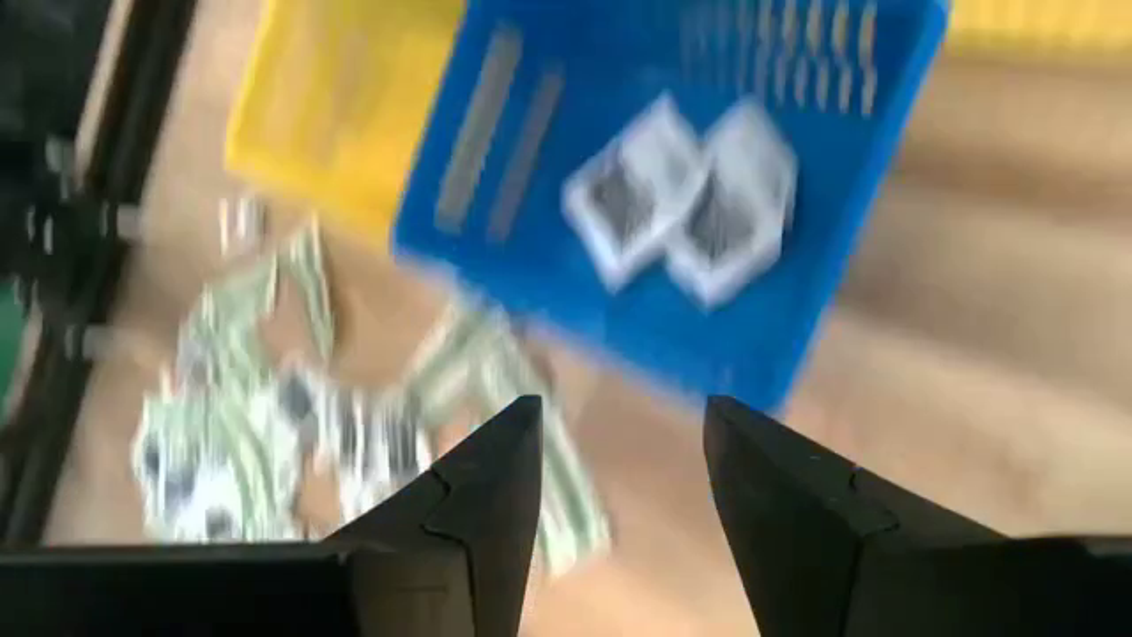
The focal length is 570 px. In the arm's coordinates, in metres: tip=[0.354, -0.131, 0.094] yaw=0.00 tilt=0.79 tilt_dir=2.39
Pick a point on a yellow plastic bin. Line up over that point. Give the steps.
Yellow plastic bin: at (328, 121)
Spot straight below the gripper: (787, 410)
Gap right in the image ≈ -0.235 m
Gap up in the image ≈ 0.158 m
Image right, in the arm's axes = (cos(yaw), sin(yaw)) = (cos(0.00), sin(0.00)) = (1.000, 0.000)
Image up, in the arm's axes = (-sin(yaw), cos(yaw)) = (0.000, 1.000)
Move = gap right × image right + gap up × image up = -0.235 × (1.000, 0.000) + 0.158 × (0.000, 1.000) = (-0.235, 0.158) m
Target = tip + move = (0.354, -0.131) + (-0.235, 0.158) = (0.119, 0.027) m
Length of the move = √((-0.235)² + 0.158²) = 0.283 m
Lined up already (within 0.02 m)? 0.283 ≥ 0.02, so no
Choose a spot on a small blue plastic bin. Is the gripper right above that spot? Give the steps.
Small blue plastic bin: at (634, 50)
Spot straight below the gripper: (787, 410)
Gap right in the image ≈ -0.041 m
Gap up in the image ≈ 0.131 m
Image right, in the arm's axes = (cos(yaw), sin(yaw)) = (cos(0.00), sin(0.00)) = (1.000, 0.000)
Image up, in the arm's axes = (-sin(yaw), cos(yaw)) = (0.000, 1.000)
Move = gap right × image right + gap up × image up = -0.041 × (1.000, 0.000) + 0.131 × (0.000, 1.000) = (-0.041, 0.131) m
Target = tip + move = (0.354, -0.131) + (-0.041, 0.131) = (0.313, 0.000) m
Length of the move = √((-0.041)² + 0.131²) = 0.137 m
Lined up (within 0.02 m)? 0.137 ≥ 0.02, so no
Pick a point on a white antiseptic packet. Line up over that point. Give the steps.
White antiseptic packet: at (630, 193)
Spot straight below the gripper: (787, 410)
Gap right in the image ≈ -0.051 m
Gap up in the image ≈ 0.082 m
Image right, in the arm's axes = (cos(yaw), sin(yaw)) = (cos(0.00), sin(0.00)) = (1.000, 0.000)
Image up, in the arm's axes = (-sin(yaw), cos(yaw)) = (0.000, 1.000)
Move = gap right × image right + gap up × image up = -0.051 × (1.000, 0.000) + 0.082 × (0.000, 1.000) = (-0.051, 0.082) m
Target = tip + move = (0.354, -0.131) + (-0.051, 0.082) = (0.303, -0.049) m
Length of the move = √((-0.051)² + 0.082²) = 0.097 m
Lined up already (within 0.02 m)? 0.097 ≥ 0.02, so no
